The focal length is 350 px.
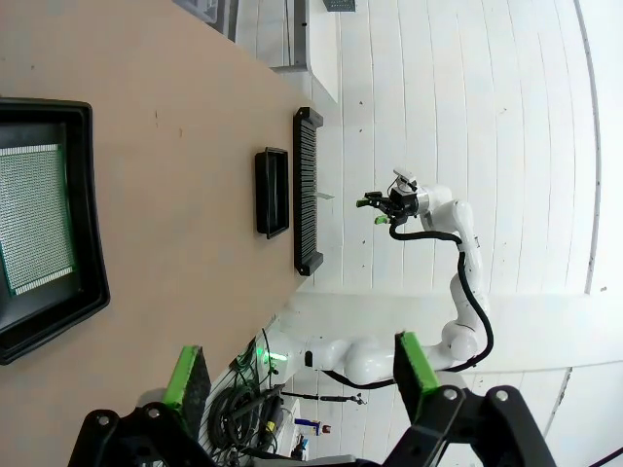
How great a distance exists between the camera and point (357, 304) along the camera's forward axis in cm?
213.7

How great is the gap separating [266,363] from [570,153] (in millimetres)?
2035

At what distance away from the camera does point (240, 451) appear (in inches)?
32.38

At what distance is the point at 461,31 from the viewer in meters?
1.74

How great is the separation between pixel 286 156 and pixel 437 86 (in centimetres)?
149.0

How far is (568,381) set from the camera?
1.90 m

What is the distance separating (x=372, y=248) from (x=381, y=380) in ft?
3.70

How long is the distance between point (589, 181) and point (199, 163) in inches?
87.63

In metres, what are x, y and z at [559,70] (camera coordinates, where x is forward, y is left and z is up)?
(1.609, -1.533, 1.035)

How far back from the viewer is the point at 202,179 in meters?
0.51

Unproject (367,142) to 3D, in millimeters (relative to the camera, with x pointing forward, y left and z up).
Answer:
(2015, -336, 566)

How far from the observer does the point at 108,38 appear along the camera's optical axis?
11.29 inches

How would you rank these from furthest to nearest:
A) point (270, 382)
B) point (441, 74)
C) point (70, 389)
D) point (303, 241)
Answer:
1. point (441, 74)
2. point (270, 382)
3. point (303, 241)
4. point (70, 389)

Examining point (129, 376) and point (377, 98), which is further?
point (377, 98)

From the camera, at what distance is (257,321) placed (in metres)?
0.74

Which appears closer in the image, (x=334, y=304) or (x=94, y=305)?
(x=94, y=305)

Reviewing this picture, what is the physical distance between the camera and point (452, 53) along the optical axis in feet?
5.86
